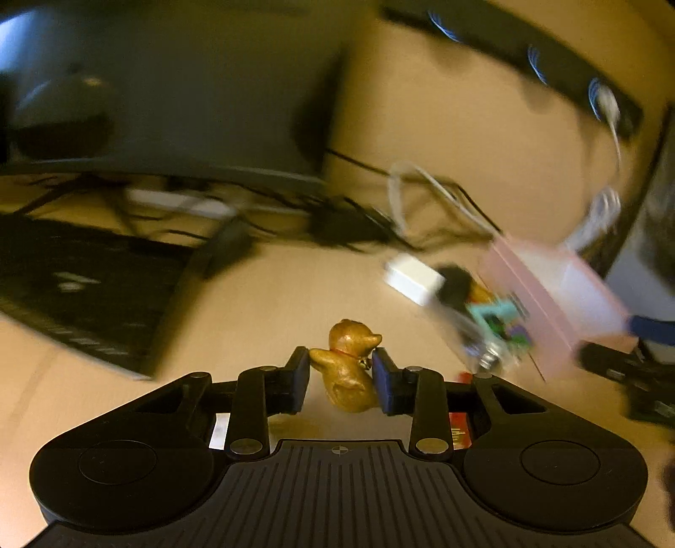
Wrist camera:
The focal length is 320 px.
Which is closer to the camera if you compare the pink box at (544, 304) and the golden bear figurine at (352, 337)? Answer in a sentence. Between the pink box at (544, 304) and the golden bear figurine at (352, 337), the one that comes first in depth is the golden bear figurine.
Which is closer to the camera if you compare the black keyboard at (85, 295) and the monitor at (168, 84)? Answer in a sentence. Between the black keyboard at (85, 295) and the monitor at (168, 84), the one that comes first in depth is the black keyboard.
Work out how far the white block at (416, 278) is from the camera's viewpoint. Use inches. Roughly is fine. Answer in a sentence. Along the camera's viewing axis, the white block at (416, 278) is 13 in out.
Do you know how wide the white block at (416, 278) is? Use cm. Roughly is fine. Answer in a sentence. A gripper closing on the white block at (416, 278) needs an opening of about 6 cm.
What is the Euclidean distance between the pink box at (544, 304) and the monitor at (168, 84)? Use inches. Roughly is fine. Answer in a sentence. The actual distance between the pink box at (544, 304) and the monitor at (168, 84) is close to 18 in.
